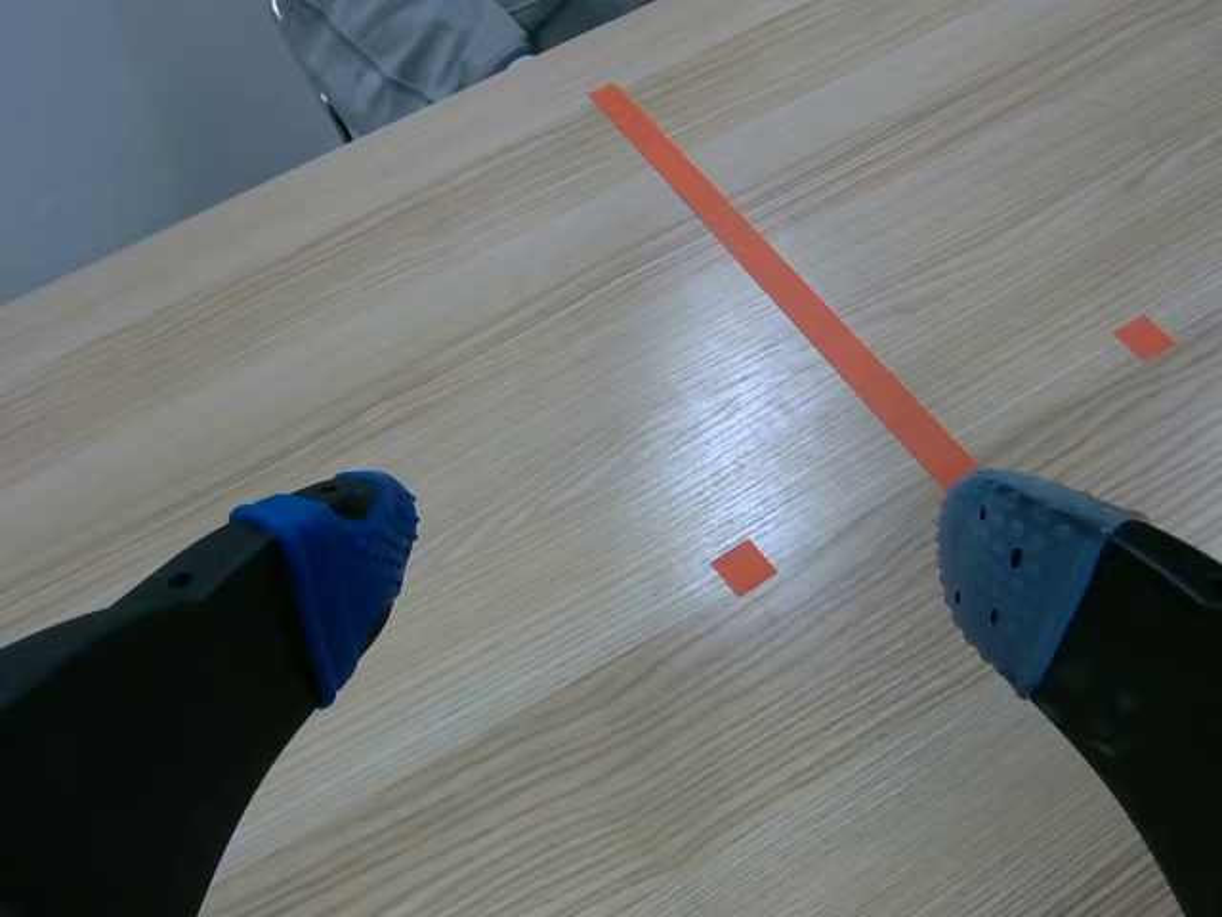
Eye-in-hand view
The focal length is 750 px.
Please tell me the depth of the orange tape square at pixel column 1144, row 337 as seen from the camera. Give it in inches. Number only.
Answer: 13.5
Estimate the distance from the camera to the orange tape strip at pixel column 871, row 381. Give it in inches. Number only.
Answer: 13.9
